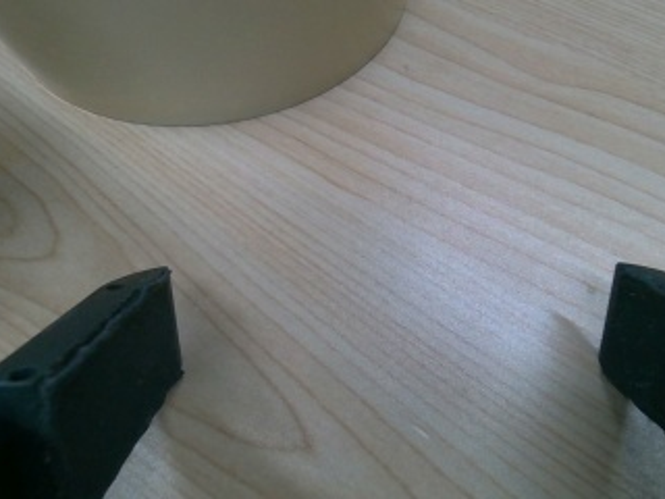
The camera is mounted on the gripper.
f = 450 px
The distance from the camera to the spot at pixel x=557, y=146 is 12.2 centimeters.
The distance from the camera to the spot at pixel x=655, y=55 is 13.7 centimeters.
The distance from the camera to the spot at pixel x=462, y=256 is 10.7 centimeters.
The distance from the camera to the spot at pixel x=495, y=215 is 11.2 centimeters.
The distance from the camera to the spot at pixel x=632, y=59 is 13.7 centimeters.
